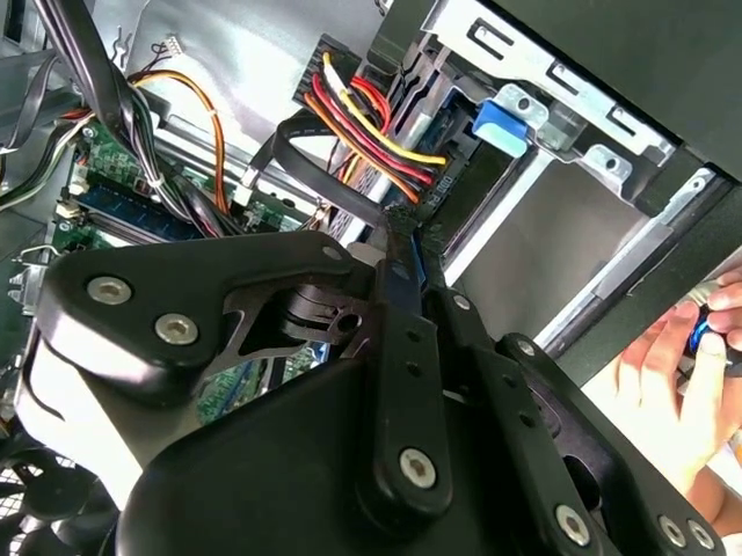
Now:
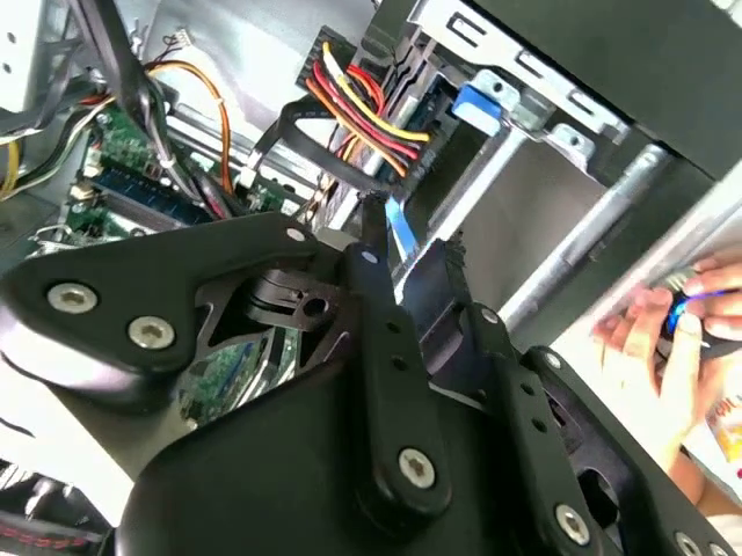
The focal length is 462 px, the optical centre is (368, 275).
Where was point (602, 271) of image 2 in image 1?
[638, 306]
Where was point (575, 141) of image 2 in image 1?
[611, 164]
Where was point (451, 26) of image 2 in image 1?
[473, 35]
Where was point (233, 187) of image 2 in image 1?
[228, 204]
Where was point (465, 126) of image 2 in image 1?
[487, 148]
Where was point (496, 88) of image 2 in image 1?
[522, 105]
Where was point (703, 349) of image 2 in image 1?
[726, 368]
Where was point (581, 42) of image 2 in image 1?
[624, 52]
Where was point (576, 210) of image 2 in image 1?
[604, 233]
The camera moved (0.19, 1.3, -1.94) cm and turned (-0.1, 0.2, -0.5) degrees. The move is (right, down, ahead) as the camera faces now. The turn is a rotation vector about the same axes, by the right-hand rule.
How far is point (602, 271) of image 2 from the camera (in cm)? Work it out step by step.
In image 1: (638, 306)
Lens distortion: small
With the camera's turn undone = (638, 306) rotated by (0.1, -0.2, 0.5) degrees = (636, 307)
Parallax in y = 307 - 271 = 36 px
Pixels from centre = 307 - 275 = 32 px
Depth = (focal length × move down - pixels from centre × move ahead) / parallax = (462 × 1.3 - 32 × (-1.94)) / 36 = (600.6 - (-62.08)) / 36 = 662.68 / 36 = 18.4 cm
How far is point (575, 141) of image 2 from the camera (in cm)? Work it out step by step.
In image 1: (611, 164)
Lens distortion: small
With the camera's turn undone = (611, 164) rotated by (0.1, -0.2, 0.5) degrees = (610, 165)
Parallax in x = 610 - 575 = 35 px
Pixels from centre = 610 - 368 = 242 px
Depth = (focal length × move right - pixels from centre × move ahead) / parallax = (462 × 0.19 - 242 × (-1.94)) / 35 = (87.78 - (-469.48)) / 35 = 557.26 / 35 = 15.9 cm
